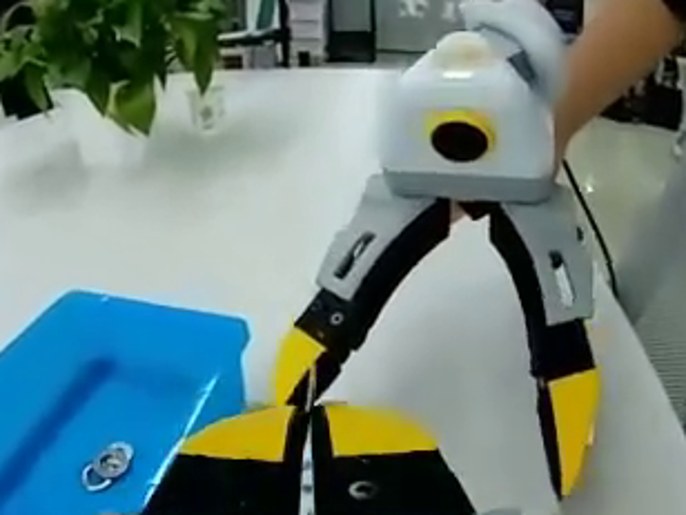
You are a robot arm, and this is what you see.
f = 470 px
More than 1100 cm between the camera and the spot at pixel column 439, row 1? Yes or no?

no

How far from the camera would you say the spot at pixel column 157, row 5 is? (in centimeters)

That's 51.9 cm.

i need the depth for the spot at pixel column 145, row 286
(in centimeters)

Somewhere near 35.8 cm.

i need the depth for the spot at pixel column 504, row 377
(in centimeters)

Roughly 27.3 cm from the viewpoint.

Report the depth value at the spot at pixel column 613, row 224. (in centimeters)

I'd say 248.7 cm.

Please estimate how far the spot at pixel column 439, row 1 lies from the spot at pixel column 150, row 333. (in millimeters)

5713 mm or so.

